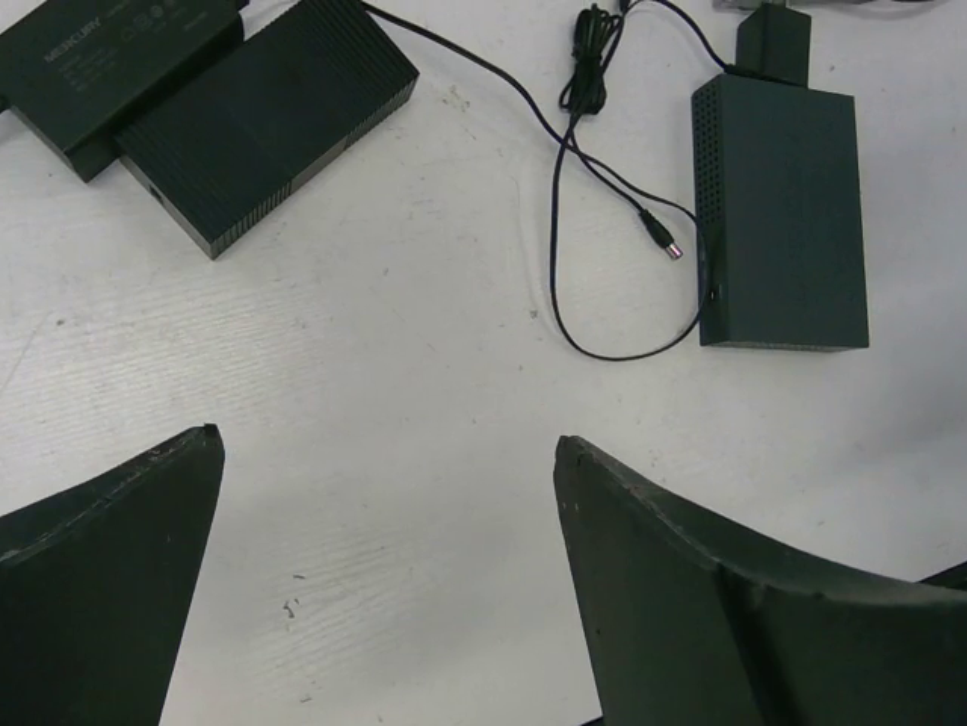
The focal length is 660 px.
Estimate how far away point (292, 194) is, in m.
0.33
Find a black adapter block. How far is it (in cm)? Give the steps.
Pixel: (230, 144)
Endpoints: (224, 60), (316, 172)
Size in the image = sqrt((316 - 224)^2 + (172 - 60)^2) = 145 px
Physical size ≈ 6.7 cm
Depth = focal length * physical size / size in the image = 660 * 6.7 / 145 = 30.5 cm
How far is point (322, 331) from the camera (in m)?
0.34
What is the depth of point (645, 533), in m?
0.09
